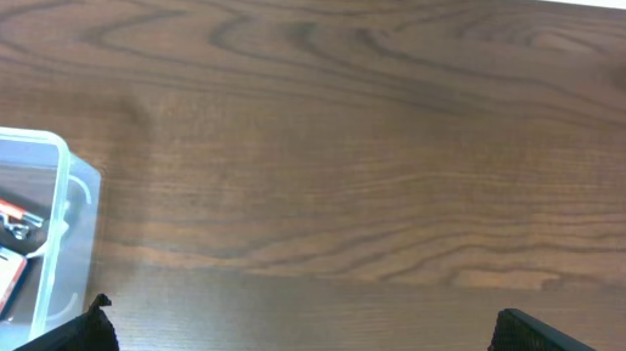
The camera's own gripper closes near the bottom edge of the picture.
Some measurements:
Measured sideways from the fingers, the position of the container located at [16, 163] is thirty centimetres left.
